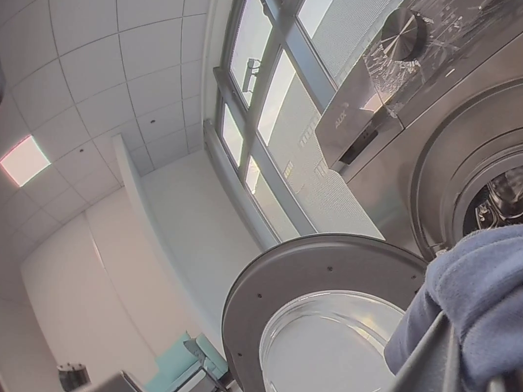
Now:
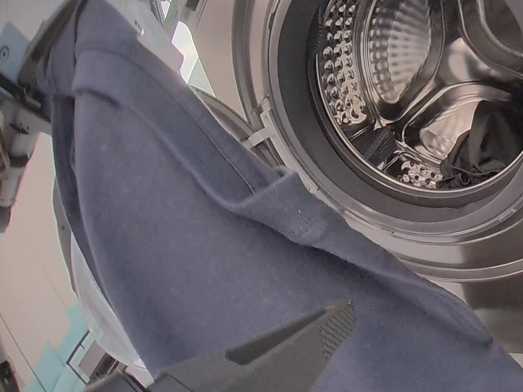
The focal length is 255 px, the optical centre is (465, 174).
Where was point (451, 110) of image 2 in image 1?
out of view
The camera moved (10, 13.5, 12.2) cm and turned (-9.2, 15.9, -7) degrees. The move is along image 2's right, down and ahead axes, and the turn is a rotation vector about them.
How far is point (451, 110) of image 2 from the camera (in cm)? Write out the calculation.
Same point in image 1: out of view, so can't triangulate
Depth ~ 52.2 cm
